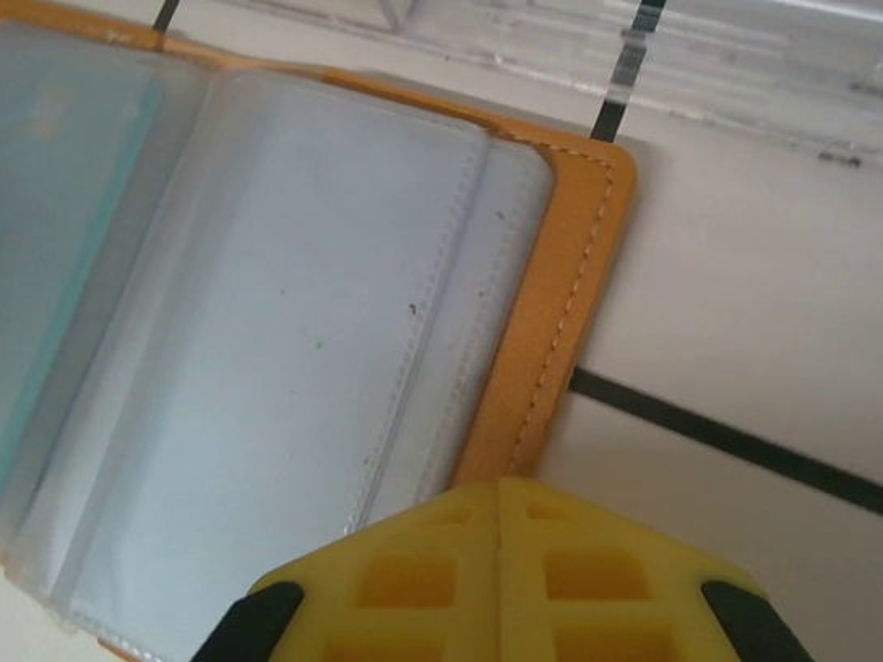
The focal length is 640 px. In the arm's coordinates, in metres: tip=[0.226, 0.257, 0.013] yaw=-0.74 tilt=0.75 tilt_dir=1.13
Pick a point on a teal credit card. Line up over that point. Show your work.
Teal credit card: pixel (62, 106)
Going straight down, the gripper lands at: (509, 512)
Gap right in the image ≈ -0.085 m
Gap up in the image ≈ 0.075 m
Image right, in the arm's axes = (cos(yaw), sin(yaw)) = (cos(-0.74), sin(-0.74)) = (0.738, -0.674)
Image up, in the arm's axes = (-sin(yaw), cos(yaw)) = (0.674, 0.738)
Move = gap right · image right + gap up · image up = -0.085 · (0.738, -0.674) + 0.075 · (0.674, 0.738) = (-0.012, 0.113) m
Target = tip + move = (0.226, 0.257) + (-0.012, 0.113) = (0.214, 0.370) m
Length of the move = √((-0.012)² + 0.113²) = 0.114 m
Lined up before the move (within 0.02 m)? 0.114 ≥ 0.02, so no
